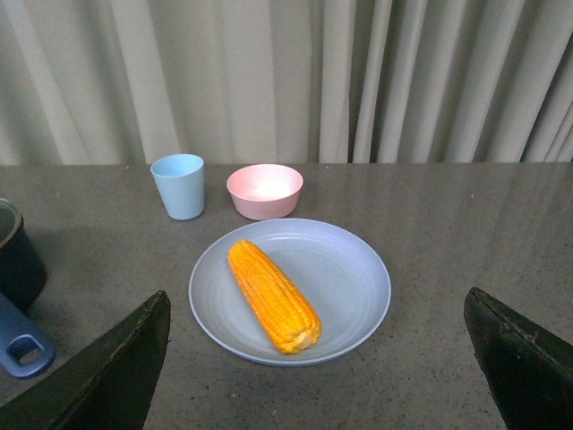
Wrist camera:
pre-approach fingertip alignment for the corn	Left 1.0 cm / down 17.8 cm
